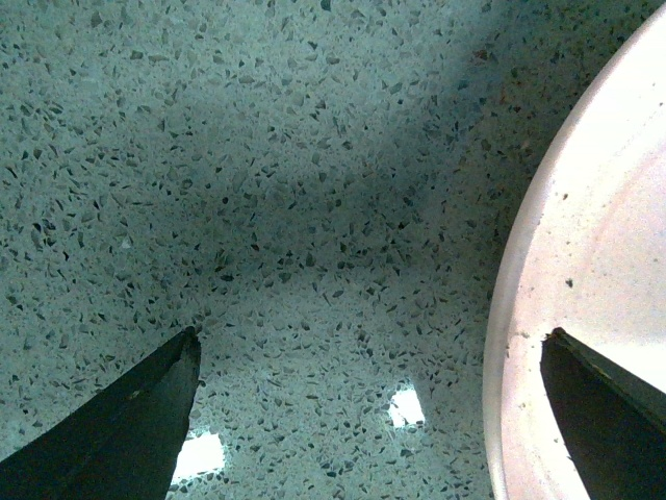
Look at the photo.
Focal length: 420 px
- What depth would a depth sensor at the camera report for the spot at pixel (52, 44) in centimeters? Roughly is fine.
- Depth: 10 cm.
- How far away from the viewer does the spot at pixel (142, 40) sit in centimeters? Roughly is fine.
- 10 cm.
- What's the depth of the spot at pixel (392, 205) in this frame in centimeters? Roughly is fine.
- Roughly 11 cm.
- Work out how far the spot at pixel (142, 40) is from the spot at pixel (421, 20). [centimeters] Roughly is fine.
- 7 cm
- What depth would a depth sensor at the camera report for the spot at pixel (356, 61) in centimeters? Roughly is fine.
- I'd say 11 cm.
